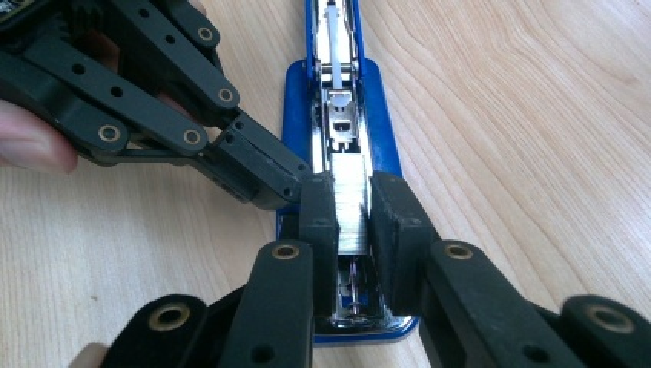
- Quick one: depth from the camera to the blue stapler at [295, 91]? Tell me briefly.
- It's about 16.4 cm away.
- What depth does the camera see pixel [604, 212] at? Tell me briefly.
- 15.2 cm, roughly.
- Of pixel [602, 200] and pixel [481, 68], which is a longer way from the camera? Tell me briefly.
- Pixel [481, 68] is farther.
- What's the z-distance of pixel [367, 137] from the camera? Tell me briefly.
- 12.3 cm from the camera.
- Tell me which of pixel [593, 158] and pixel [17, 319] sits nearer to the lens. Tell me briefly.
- It's pixel [17, 319].
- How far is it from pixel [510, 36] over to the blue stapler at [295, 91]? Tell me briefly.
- Close to 13.3 cm.
